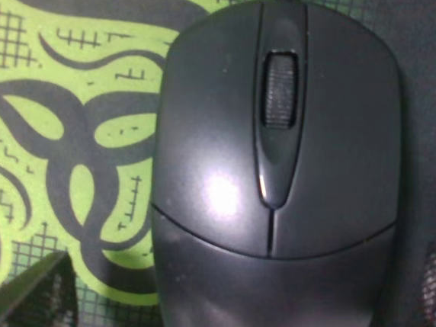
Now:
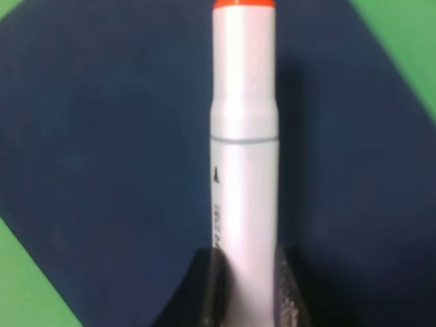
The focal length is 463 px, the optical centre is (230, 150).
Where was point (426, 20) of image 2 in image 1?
out of view
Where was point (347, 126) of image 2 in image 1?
out of view
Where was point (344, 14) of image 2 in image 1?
out of view
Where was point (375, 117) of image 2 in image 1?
out of view
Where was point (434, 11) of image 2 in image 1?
out of view
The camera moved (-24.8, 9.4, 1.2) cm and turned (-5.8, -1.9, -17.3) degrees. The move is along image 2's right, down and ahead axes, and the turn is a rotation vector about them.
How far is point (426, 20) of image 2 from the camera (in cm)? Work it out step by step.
Match in image 1: out of view, so can't triangulate
Estimated depth: about 17.3 cm
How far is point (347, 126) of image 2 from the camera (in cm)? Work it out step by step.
Match in image 1: out of view, so can't triangulate
Estimated depth: about 17.6 cm
